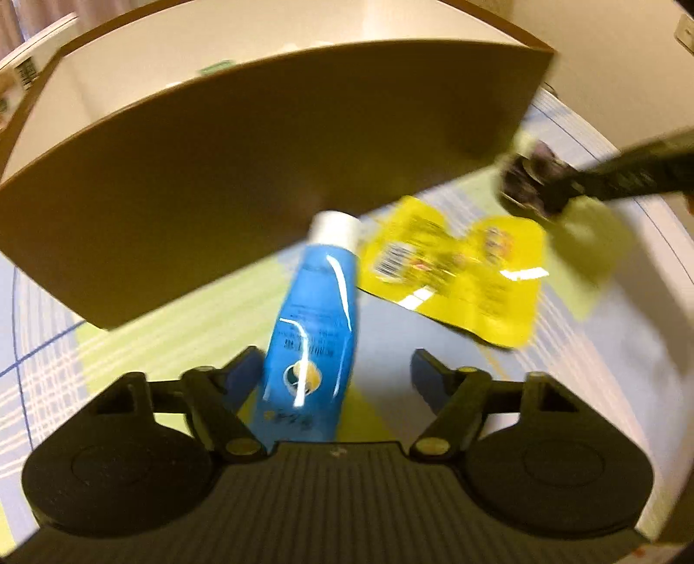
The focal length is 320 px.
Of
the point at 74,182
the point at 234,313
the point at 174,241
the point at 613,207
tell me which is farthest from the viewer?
the point at 613,207

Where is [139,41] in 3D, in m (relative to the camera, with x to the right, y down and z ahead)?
(-0.191, -0.225, 0.204)

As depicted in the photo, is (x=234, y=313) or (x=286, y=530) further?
(x=234, y=313)

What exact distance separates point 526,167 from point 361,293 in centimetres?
14.5

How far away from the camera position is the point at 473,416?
2.80 inches

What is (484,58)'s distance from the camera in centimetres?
13.1

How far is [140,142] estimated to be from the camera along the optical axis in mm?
90

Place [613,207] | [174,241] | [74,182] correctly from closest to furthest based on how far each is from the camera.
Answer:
[74,182], [174,241], [613,207]

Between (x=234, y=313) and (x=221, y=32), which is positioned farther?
(x=221, y=32)

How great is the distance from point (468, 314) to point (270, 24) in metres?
0.34

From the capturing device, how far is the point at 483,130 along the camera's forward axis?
0.19 metres

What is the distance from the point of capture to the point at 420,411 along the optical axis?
0.15 metres

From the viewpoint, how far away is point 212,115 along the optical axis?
99 millimetres

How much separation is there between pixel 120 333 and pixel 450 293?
19.5 centimetres

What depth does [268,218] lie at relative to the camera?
0.16 m

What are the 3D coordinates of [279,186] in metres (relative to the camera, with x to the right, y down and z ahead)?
(-0.029, -0.042, 0.148)

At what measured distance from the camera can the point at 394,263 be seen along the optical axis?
0.18m

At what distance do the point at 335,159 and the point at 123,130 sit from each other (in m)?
0.10

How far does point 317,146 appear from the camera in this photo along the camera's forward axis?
0.456 ft

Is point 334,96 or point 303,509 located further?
point 334,96

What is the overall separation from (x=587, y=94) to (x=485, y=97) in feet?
2.69

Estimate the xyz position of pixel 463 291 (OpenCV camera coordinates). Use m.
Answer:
(0.068, 0.008, 0.168)

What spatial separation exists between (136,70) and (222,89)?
10.05 inches
